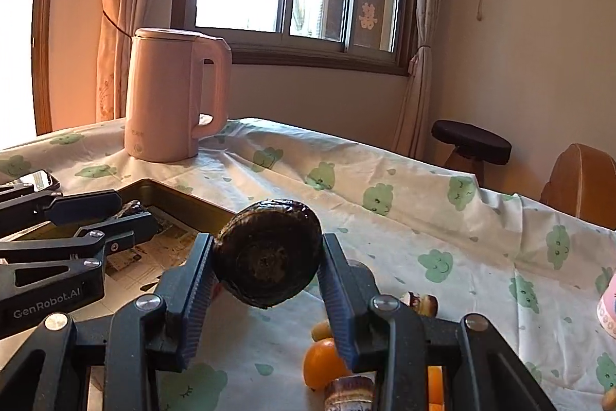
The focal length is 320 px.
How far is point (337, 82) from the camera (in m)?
1.78
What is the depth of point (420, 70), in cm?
208.9
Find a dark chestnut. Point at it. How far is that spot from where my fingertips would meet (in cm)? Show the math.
Where the fingertips would meet: at (265, 246), depth ≈ 12.9 cm
Dark chestnut: at (266, 252), depth ≈ 10.5 cm
Ahead = object depth − fingertip depth = 10.5 − 12.9 = -2.4 cm
Right of the fingertips ≈ 0.0 cm
Down from the fingertips ≈ -0.5 cm
Distance = √(ahead² + right² + down²) = √((-2.4)² + 0.0² + (-0.5)²) = 2.5 cm
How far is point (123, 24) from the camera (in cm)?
93.2
